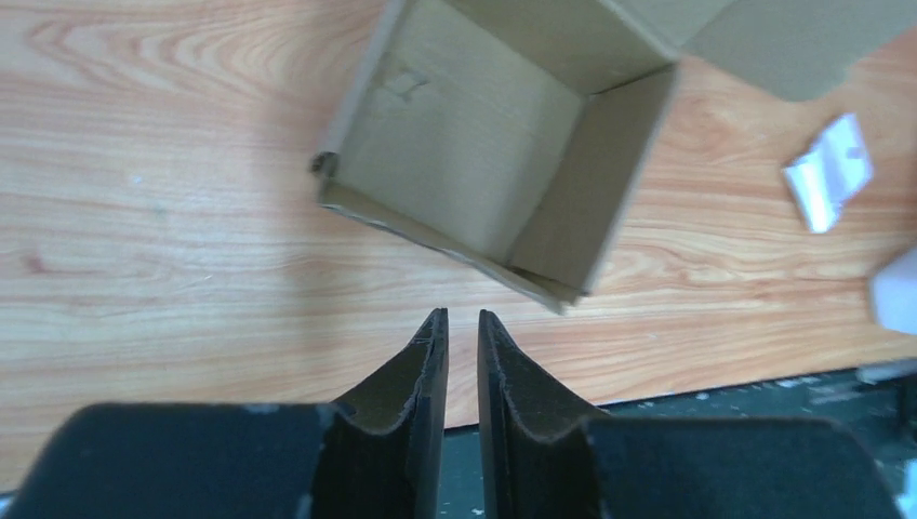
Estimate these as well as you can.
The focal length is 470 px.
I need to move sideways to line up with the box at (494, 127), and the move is 0.015 metres to the right.
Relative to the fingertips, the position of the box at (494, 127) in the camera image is higher.
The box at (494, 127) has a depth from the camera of 0.226 metres.
